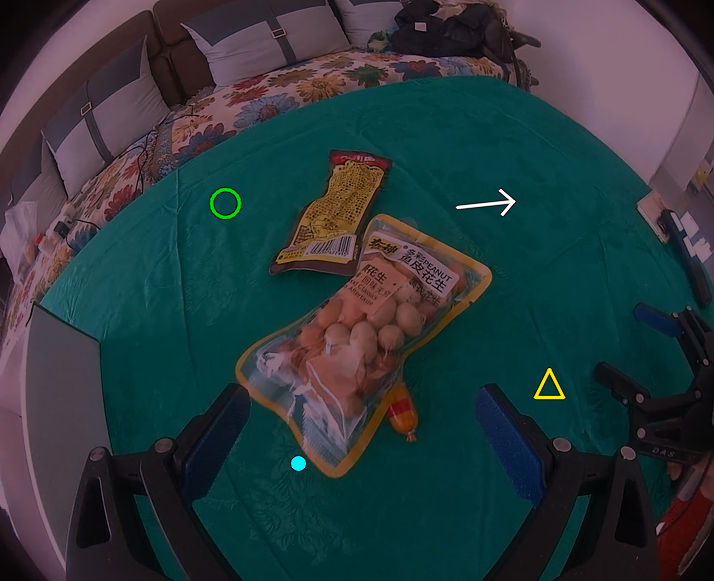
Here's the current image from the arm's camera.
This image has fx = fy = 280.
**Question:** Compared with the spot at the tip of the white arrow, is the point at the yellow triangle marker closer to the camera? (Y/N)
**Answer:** Y.

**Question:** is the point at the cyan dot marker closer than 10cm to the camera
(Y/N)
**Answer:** N.

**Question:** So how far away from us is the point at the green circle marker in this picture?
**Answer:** It's 25cm away.

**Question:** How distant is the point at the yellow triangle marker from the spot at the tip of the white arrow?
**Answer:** That's roughly 17cm.

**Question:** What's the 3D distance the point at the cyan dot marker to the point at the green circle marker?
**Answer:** The distance is about 25cm.

